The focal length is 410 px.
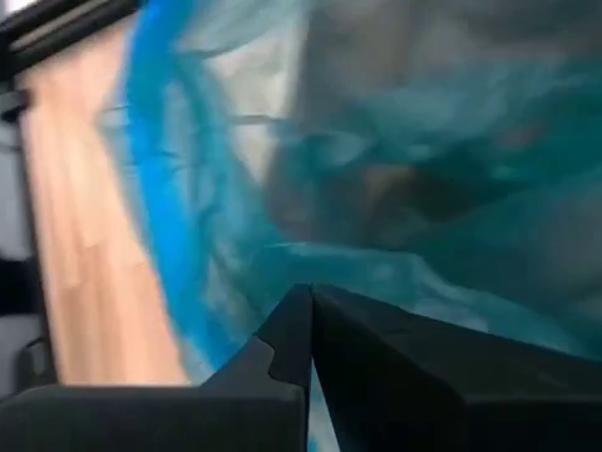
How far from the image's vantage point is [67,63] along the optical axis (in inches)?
19.83

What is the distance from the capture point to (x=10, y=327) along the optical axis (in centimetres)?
42.6

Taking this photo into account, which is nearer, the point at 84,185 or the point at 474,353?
the point at 474,353

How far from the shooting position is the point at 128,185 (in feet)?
1.450

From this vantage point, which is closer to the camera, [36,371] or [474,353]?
[474,353]

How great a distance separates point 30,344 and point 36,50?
0.372m

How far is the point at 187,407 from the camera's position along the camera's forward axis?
0.035 meters

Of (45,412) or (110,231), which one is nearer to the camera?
(45,412)

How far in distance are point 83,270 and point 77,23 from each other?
31.9cm

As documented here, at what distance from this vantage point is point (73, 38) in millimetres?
503

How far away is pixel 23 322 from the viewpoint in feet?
1.398

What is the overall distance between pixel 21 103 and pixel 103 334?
325mm

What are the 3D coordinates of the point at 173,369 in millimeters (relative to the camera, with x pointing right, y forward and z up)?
(-124, 384, -139)

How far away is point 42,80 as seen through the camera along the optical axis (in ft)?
1.657

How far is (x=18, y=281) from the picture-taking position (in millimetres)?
439

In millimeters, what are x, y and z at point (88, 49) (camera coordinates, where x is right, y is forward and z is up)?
(-275, 502, 228)

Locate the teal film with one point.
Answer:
(432, 188)

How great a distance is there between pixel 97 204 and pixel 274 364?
44.9 centimetres
